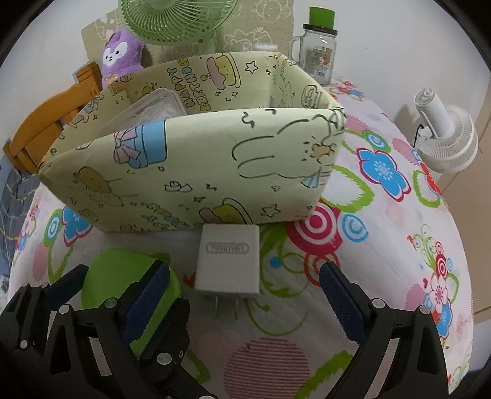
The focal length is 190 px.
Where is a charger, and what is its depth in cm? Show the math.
Location: (227, 270)
Opposite edges: (196, 270), (259, 272)
Apparent size = √((259 − 196)² + (272 − 270)²) = 63 px
Actual size ≈ 3.8 cm
Depth = focal length × actual size / apparent size = 190 × 3.8 / 63 = 11.5 cm
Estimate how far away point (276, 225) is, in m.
0.148
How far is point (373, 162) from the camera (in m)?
0.186
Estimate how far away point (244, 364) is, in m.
0.094
